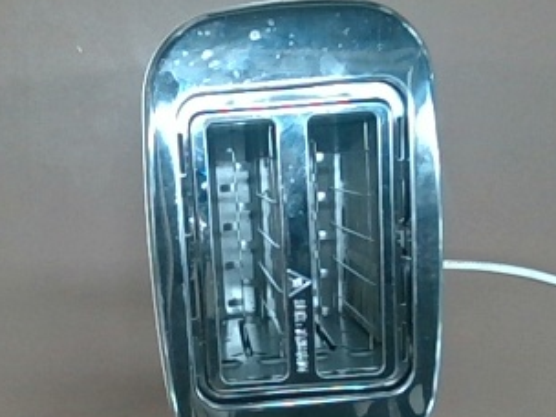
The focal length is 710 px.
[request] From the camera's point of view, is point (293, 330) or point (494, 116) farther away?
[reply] Point (494, 116).
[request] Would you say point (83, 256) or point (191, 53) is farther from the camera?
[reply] Point (83, 256).
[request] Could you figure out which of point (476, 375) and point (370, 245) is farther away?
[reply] Point (476, 375).
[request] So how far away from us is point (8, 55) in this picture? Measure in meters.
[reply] 0.531 m.
